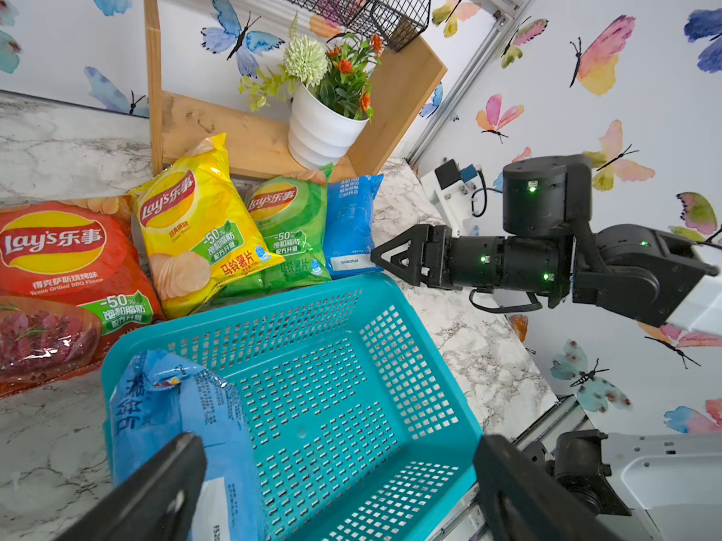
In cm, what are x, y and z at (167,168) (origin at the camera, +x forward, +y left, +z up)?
(37.9, 25.3, 12.3)

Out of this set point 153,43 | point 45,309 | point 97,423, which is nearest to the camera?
point 45,309

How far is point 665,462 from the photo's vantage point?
35.2 centimetres

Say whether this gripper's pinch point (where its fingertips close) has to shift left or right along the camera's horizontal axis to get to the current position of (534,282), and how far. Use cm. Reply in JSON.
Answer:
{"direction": "right", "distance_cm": 16.6}

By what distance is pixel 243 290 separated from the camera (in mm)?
371

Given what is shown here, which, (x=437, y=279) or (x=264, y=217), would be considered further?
(x=264, y=217)

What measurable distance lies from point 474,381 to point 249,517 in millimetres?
498

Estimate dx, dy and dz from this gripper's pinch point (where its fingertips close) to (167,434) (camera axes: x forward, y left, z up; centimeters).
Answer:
(6.6, 10.1, -3.4)

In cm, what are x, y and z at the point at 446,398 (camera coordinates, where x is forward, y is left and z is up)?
(40.4, -11.0, -15.7)

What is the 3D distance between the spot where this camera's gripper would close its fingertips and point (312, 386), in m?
0.337

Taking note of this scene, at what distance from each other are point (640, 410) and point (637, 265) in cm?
57.3

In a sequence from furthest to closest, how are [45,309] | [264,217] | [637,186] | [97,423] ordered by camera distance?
[637,186] > [264,217] > [97,423] > [45,309]

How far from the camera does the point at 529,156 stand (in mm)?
760

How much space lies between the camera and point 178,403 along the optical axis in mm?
173

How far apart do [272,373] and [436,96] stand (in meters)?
0.795

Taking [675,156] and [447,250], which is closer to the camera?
[447,250]

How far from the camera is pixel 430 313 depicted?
61.8 centimetres

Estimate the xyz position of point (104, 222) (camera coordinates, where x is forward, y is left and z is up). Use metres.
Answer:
(0.318, 0.286, 0.049)

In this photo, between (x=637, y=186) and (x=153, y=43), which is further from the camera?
(x=637, y=186)

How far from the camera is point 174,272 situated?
334 mm

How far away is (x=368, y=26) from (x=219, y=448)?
55.5 centimetres

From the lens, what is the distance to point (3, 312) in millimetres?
234

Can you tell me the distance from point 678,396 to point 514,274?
572 millimetres

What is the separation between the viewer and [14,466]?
23.7 centimetres

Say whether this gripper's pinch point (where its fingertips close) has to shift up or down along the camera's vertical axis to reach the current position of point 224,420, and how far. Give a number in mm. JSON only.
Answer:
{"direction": "down", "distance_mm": 37}

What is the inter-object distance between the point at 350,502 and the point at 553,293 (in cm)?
30.8

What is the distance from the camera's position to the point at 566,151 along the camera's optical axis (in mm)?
704
